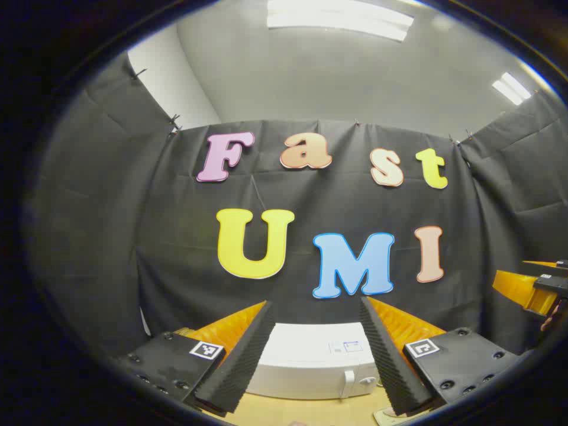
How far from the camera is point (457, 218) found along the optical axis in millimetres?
714

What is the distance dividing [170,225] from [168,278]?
288mm

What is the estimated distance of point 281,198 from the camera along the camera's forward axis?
0.86m

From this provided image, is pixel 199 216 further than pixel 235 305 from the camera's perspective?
Yes

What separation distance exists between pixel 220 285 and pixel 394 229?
32.54 inches

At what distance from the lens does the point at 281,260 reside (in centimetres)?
74.9

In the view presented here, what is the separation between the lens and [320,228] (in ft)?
2.62

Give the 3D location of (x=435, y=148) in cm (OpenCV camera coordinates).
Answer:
(100.4, -52.0, 91.5)

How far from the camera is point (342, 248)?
0.75 metres

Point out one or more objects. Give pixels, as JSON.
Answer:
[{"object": "microwave oven", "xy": [310, 361]}]

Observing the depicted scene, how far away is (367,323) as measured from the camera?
0.10 m

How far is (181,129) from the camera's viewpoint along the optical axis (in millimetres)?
1137

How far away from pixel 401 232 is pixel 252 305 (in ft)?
2.51

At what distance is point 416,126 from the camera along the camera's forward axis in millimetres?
1961

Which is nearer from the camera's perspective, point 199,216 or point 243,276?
point 243,276

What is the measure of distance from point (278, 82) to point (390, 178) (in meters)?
2.15

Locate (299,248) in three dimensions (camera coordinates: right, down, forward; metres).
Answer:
(0.063, 0.167, 0.776)

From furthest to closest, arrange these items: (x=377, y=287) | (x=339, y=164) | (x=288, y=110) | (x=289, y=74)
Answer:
(x=288, y=110)
(x=289, y=74)
(x=339, y=164)
(x=377, y=287)
